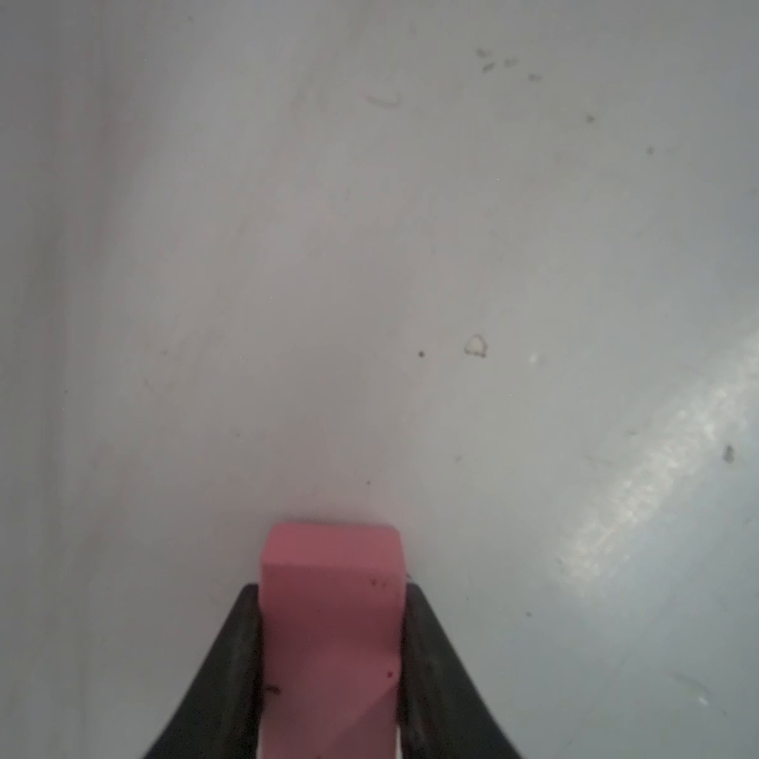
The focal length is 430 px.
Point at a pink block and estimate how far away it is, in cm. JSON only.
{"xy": [334, 575], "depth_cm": 8.1}
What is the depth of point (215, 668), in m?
0.07
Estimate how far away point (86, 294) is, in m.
0.10
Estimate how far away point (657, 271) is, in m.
0.08
